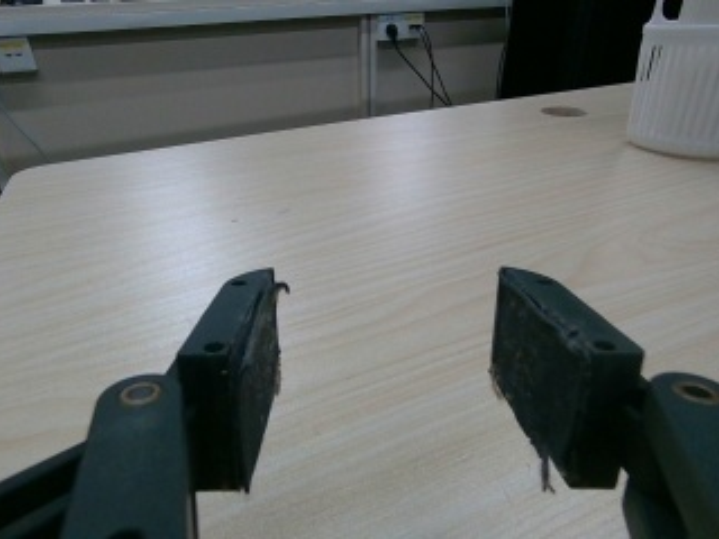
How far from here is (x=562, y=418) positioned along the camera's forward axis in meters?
0.078

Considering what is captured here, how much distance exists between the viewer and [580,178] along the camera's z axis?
0.378 m

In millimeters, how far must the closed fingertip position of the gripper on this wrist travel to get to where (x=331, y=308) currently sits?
122

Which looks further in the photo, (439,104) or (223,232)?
(439,104)

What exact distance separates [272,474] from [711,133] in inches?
15.96

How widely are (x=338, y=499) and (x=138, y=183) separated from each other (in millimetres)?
321

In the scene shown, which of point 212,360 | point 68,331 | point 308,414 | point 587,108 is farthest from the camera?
point 587,108

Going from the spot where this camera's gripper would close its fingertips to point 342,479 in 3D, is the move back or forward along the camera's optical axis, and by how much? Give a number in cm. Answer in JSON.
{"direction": "forward", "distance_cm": 4.1}

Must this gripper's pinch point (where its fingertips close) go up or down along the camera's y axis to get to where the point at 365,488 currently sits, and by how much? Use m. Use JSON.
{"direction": "down", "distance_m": 0.061}

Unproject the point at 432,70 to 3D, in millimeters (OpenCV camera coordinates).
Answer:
(257, -705, 1730)

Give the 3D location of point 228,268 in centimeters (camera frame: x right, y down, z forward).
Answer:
(-7.2, -0.1, 26.6)

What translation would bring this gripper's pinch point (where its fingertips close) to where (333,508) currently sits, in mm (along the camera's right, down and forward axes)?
(-15, 64, 32)

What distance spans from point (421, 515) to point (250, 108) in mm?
1562

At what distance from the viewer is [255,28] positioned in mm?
1444

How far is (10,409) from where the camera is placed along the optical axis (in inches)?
7.06

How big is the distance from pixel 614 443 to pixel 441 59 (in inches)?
72.83

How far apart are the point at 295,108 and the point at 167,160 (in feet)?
4.132

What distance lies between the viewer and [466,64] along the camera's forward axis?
1.789 meters

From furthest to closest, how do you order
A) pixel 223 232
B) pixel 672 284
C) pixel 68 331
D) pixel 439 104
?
pixel 439 104
pixel 223 232
pixel 672 284
pixel 68 331

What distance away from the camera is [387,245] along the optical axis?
28.6 cm

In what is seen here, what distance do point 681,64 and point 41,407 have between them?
458mm

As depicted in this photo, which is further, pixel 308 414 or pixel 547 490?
pixel 308 414

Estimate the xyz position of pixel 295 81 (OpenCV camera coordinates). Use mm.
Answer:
(-208, -606, 1569)

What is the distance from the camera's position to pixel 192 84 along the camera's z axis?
143.8cm

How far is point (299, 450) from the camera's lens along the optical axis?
164 mm

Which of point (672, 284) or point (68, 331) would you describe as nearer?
point (68, 331)

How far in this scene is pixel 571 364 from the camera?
0.074 metres
